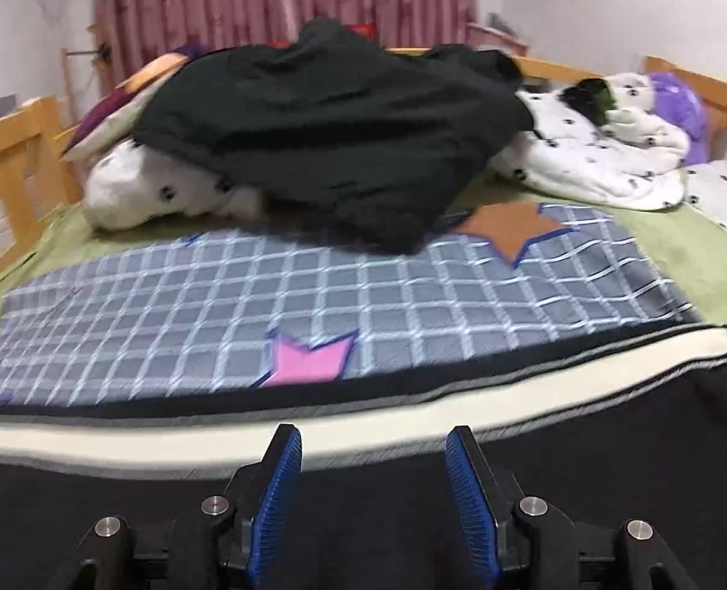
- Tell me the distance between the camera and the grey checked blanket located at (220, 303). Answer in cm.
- 38.4 cm
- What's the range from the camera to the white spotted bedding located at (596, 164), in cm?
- 60.4 cm
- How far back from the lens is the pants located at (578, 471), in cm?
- 17.8 cm
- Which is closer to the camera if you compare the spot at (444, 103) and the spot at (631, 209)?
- the spot at (444, 103)
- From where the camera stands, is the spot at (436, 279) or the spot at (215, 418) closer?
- the spot at (215, 418)
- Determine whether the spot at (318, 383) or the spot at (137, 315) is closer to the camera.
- the spot at (318, 383)
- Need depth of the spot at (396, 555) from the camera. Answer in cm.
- 15.7 cm
